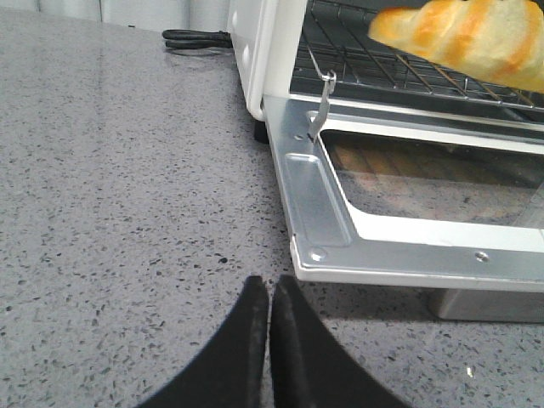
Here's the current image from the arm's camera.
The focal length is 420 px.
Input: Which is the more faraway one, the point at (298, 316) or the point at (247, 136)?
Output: the point at (247, 136)
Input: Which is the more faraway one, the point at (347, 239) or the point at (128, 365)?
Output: the point at (347, 239)
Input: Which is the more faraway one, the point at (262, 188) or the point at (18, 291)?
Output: the point at (262, 188)
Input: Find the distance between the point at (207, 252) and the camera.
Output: about 208 mm
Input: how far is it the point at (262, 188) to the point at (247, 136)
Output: about 73 mm
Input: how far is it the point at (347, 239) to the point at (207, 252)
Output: about 71 mm
